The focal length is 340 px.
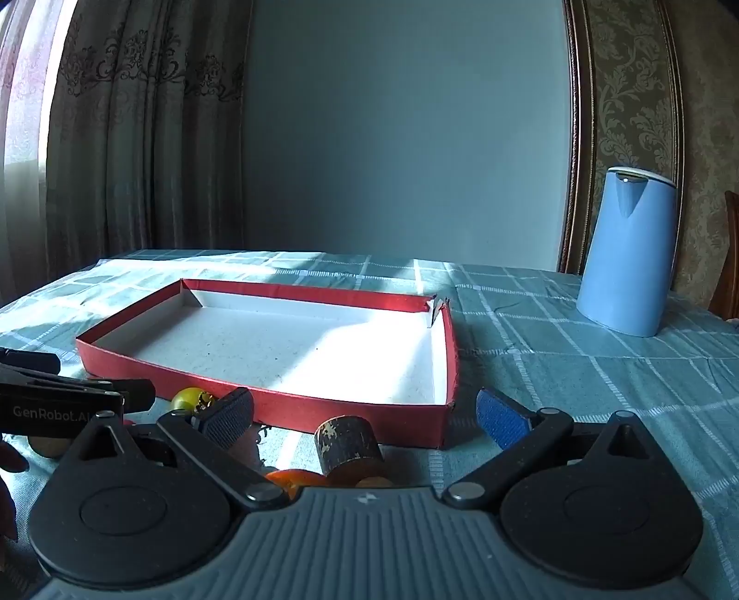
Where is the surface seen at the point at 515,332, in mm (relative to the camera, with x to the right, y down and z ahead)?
(172, 28, 372)

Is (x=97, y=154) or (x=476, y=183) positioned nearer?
(x=97, y=154)

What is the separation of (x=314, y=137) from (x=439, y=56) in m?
0.544

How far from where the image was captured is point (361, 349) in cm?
32.2

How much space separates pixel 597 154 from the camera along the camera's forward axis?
2.494 feet

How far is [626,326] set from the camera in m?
0.382

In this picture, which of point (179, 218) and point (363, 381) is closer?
point (363, 381)

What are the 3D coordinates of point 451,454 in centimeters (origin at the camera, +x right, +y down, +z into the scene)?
(5.4, 9.2, 19.8)

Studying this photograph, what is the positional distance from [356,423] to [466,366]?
0.494ft

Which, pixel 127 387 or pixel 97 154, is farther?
pixel 97 154

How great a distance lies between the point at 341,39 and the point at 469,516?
140.8 centimetres

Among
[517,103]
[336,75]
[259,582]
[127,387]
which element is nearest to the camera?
[259,582]

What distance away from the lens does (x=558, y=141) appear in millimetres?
864

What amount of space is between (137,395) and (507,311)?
41.7 cm

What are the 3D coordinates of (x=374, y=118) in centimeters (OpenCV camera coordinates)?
(3.3, -65.0, 106.6)

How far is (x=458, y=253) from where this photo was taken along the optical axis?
1.114m

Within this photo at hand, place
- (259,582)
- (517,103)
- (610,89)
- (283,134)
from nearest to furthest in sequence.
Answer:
(259,582), (610,89), (517,103), (283,134)

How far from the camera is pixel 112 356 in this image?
0.713 ft

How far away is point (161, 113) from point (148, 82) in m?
0.125

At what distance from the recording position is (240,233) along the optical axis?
4.499 feet

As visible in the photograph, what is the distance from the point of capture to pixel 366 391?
10.39 inches

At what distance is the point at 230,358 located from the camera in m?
0.292

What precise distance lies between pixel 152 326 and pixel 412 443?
307mm
